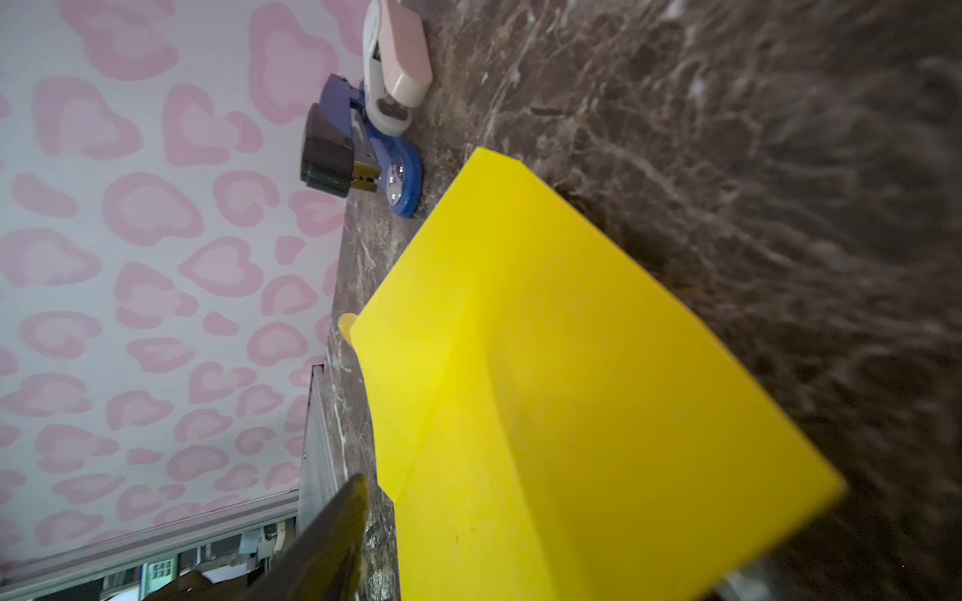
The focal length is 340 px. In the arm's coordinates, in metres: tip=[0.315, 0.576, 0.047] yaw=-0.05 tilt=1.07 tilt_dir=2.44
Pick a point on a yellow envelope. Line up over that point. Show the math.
Yellow envelope: at (592, 462)
Where the gripper would land: (546, 473)
Error right in the image ≈ 0.019 m
Error up in the image ≈ 0.009 m
Image right, in the arm's axes = (cos(yaw), sin(yaw)) = (cos(-0.05), sin(-0.05)) = (0.999, -0.050)
Image up, in the arm's axes = (-sin(yaw), cos(yaw)) = (0.050, 0.999)
Move = error right · image right + error up · image up = 0.019 · (0.999, -0.050) + 0.009 · (0.050, 0.999) = (0.019, 0.008) m
Goal = tip + move = (0.315, 0.576) + (0.019, 0.008) = (0.334, 0.584) m
Distance to move = √(0.019² + 0.008²) = 0.021 m
Lined up before moving (within 0.02 m)? 0.021 ≥ 0.02, so no
